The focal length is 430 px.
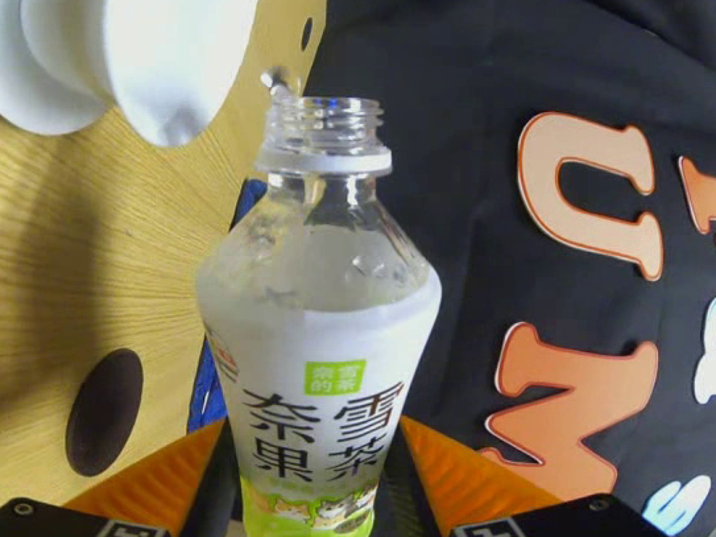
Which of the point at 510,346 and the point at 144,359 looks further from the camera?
the point at 510,346

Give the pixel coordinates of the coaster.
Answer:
(104,412)

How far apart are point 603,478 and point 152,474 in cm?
74.5

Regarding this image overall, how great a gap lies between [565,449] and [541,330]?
0.226 meters

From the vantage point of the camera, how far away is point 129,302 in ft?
0.717

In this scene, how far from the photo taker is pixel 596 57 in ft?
2.291

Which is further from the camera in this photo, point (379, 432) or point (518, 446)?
point (518, 446)

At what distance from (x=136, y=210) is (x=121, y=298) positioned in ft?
0.186

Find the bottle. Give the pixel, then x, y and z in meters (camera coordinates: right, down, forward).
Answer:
(317, 330), at (-0.007, 0.013, 0.075)

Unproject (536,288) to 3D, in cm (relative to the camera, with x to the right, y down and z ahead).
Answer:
(27.0, 3.8, 60.0)

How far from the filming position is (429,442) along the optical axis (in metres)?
0.121

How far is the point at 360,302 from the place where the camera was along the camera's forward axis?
0.079 meters

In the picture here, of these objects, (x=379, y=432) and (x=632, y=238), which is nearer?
(x=379, y=432)

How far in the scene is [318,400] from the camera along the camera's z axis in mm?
84

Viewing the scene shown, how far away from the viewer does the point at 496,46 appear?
2.248 ft

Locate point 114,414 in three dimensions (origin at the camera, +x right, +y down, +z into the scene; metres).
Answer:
(-0.144, 0.105, 0.212)

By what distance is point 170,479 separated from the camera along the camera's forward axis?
0.093 metres

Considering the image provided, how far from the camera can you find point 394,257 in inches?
3.42

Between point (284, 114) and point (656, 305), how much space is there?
2.556 feet
